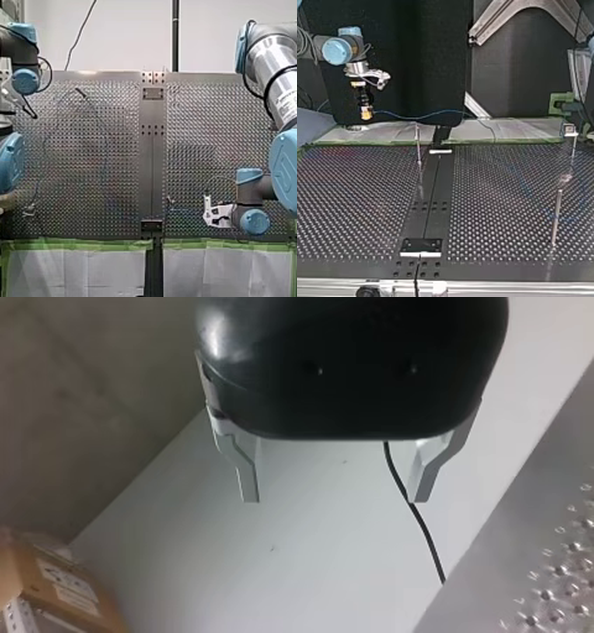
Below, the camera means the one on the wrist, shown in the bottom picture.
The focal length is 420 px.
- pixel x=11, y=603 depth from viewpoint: 1.29 m
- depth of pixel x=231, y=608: 1.30 m
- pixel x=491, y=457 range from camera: 1.03 m
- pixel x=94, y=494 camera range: 2.04 m
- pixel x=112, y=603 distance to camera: 1.62 m
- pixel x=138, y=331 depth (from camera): 1.88 m
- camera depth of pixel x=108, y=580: 1.71 m
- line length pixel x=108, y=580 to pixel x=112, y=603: 0.12 m
